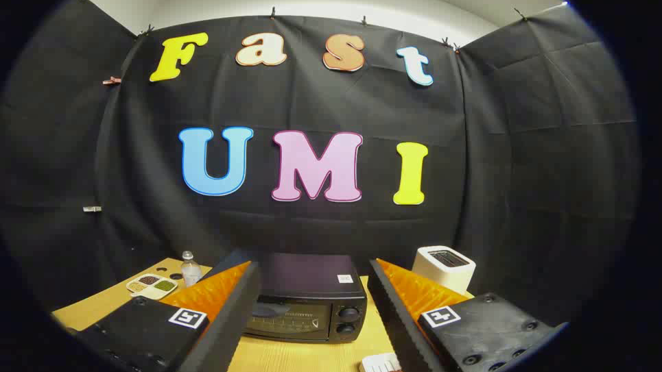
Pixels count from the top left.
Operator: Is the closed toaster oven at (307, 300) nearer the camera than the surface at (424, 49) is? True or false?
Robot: True
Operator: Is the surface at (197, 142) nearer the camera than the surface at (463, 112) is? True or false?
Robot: True
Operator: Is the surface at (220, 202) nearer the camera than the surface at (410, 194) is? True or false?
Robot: True
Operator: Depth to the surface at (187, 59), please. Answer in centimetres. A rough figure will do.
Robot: Somewhere near 74 cm.
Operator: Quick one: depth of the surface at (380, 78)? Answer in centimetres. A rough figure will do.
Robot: That's 91 cm.
